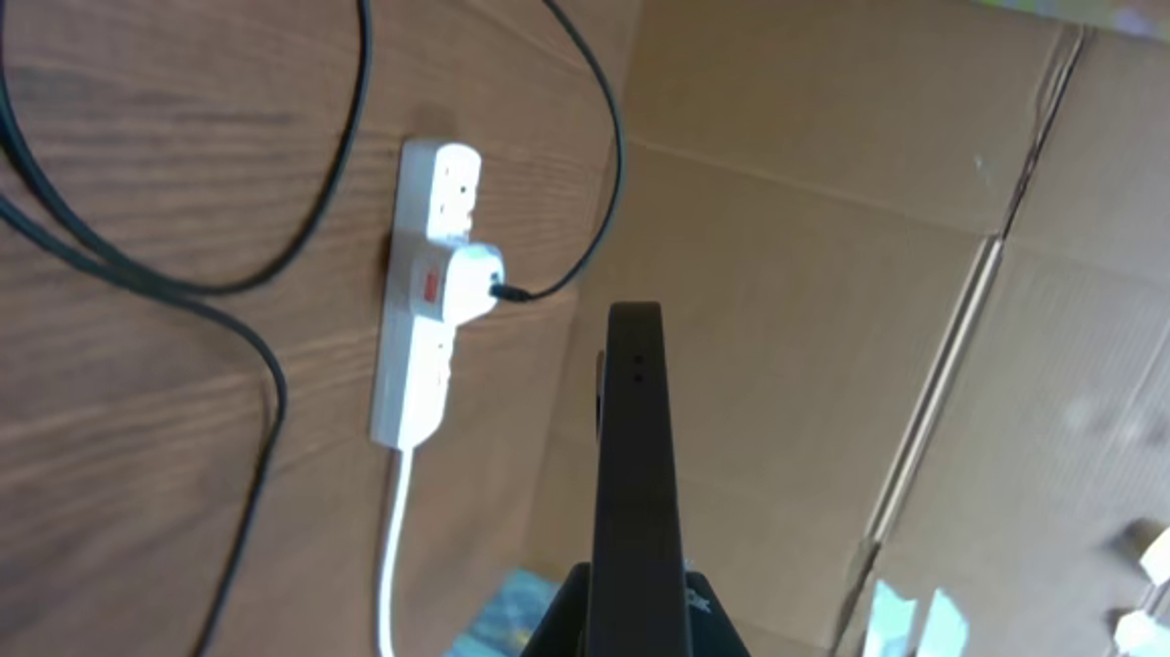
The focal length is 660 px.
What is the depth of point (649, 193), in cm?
76.9
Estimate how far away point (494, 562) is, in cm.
79.2
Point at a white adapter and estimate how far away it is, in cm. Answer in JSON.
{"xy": [441, 269], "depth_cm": 38.8}
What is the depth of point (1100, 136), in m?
0.653
